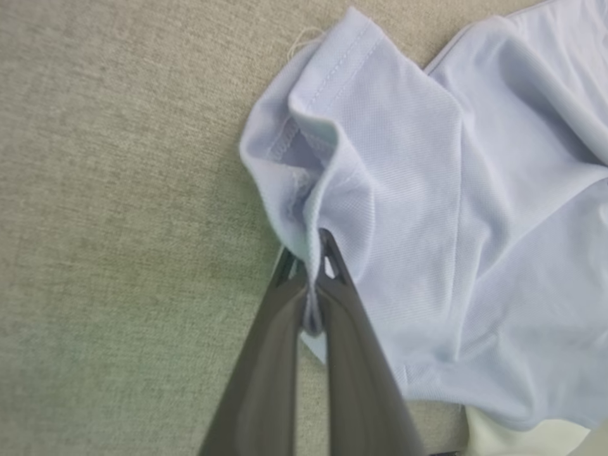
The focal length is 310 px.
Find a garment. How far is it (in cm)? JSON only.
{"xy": [499, 197], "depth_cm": 15.5}
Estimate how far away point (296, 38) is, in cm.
12.4
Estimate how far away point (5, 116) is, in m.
0.09
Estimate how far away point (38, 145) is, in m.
0.09
